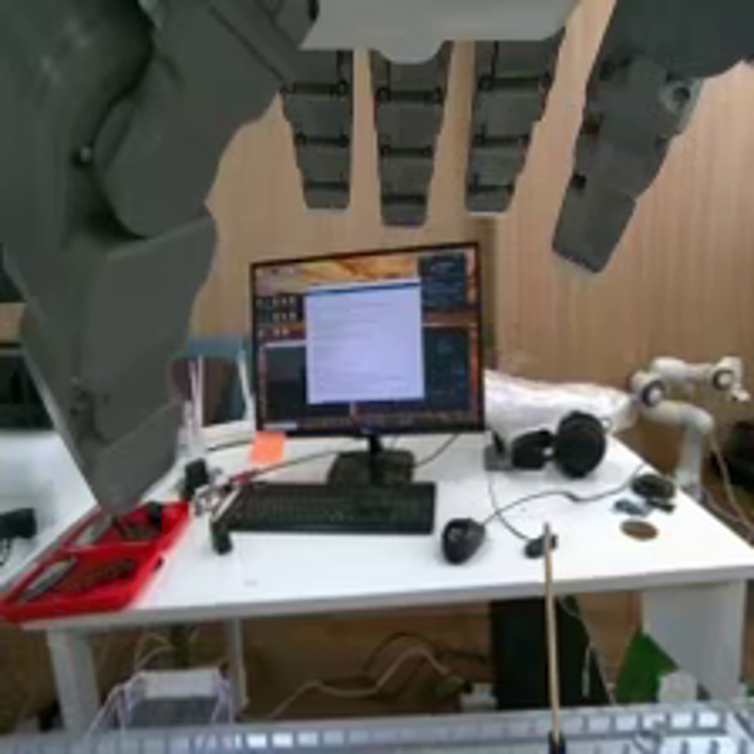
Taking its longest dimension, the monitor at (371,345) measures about 20.3 inches.
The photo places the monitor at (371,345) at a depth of 41.4 inches.
